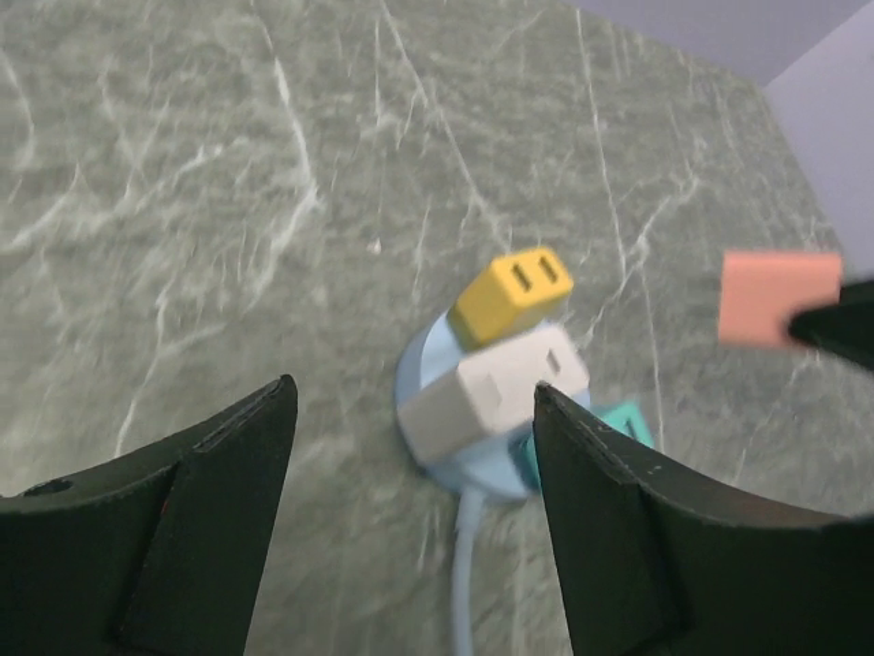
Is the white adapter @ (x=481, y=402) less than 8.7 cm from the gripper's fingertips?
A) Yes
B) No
A
